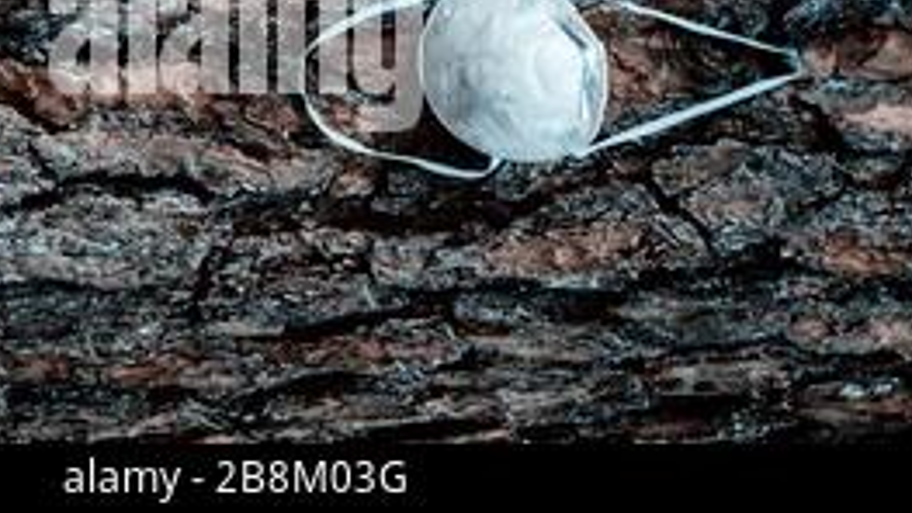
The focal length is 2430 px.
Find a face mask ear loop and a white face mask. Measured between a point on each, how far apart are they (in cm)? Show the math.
Face mask ear loop: pixel (691, 29), depth ≈ 164.1 cm
White face mask: pixel (521, 71), depth ≈ 157.7 cm
Gap in the image plane ≈ 12.6 cm
Depth gap = 164.1 - 157.7 = 6.4 cm
Straight-line distance = sqrt(gap in the image plane^2 + depth gap^2) = sqrt(12.6^2 + 6.4^2) = 14.1 cm
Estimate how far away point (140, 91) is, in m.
1.61
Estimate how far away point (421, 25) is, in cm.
162.0
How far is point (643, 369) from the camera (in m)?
1.69
